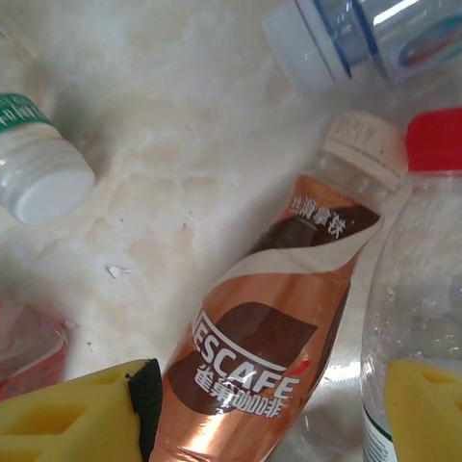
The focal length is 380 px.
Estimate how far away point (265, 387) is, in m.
0.13
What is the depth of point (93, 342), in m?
0.22
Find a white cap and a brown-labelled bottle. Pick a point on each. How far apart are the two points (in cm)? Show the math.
White cap: at (300, 40), depth ≈ 11.7 cm
Brown-labelled bottle: at (248, 361), depth ≈ 12.8 cm
Difference in the image plane ≈ 10.5 cm
Depth difference = 12.8 - 11.7 = 1.1 cm
Straight-line distance = √(difference in the image plane² + depth difference²) = √(10.5² + 1.1²) = 10.6 cm
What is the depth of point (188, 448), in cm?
13.5
